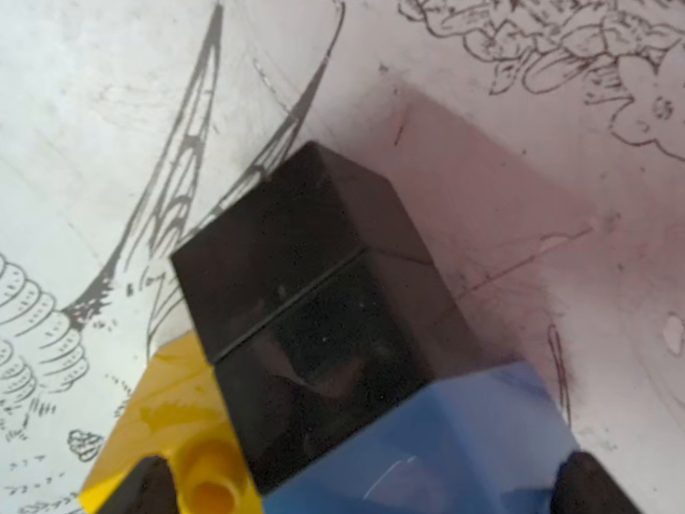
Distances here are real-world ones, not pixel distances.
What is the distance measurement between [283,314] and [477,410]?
30 millimetres

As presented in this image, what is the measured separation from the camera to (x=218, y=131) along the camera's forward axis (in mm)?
124

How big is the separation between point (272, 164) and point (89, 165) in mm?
38

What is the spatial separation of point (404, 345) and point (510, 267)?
2.11 inches

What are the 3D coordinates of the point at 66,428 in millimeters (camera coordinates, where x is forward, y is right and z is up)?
(158, -64, -35)

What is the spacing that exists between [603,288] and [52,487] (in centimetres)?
13.7

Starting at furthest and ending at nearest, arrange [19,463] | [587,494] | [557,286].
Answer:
[19,463] > [557,286] > [587,494]

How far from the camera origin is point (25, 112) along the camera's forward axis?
0.125 m

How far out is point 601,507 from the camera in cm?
8.7

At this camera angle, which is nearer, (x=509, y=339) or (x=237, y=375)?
(x=237, y=375)

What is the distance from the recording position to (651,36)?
11.1 cm

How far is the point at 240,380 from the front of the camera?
9.7 centimetres

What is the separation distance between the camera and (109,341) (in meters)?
0.147

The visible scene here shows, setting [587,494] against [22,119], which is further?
[22,119]

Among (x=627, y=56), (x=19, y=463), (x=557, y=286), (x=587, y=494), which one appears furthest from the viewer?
(x=19, y=463)

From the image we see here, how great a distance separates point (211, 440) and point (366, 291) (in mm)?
35

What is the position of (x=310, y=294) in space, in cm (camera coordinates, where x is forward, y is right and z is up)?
(9.4, -0.5, -0.4)

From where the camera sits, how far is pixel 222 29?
115 mm

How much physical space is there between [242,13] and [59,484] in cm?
11.7

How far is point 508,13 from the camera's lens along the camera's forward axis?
0.110 meters

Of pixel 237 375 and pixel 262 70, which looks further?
pixel 262 70

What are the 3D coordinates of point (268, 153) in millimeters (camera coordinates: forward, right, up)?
(126, -15, 20)

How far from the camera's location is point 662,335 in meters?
0.138
